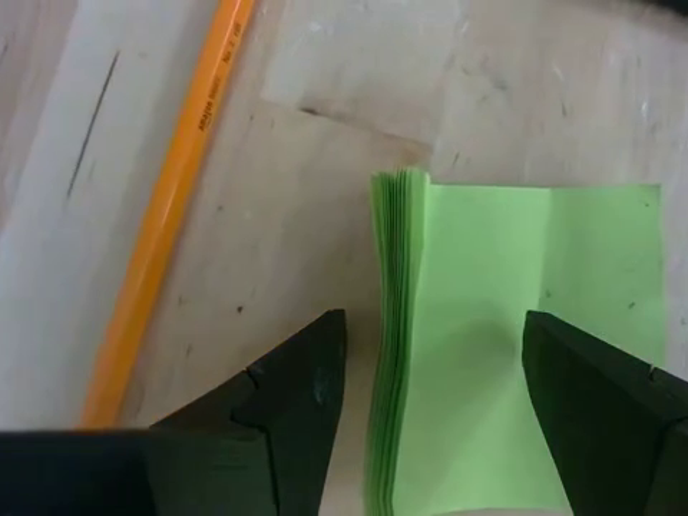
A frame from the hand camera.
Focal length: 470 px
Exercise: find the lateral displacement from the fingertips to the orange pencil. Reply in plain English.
Roughly 6.2 centimetres to the left.
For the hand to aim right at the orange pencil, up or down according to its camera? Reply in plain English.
Nudge it up.
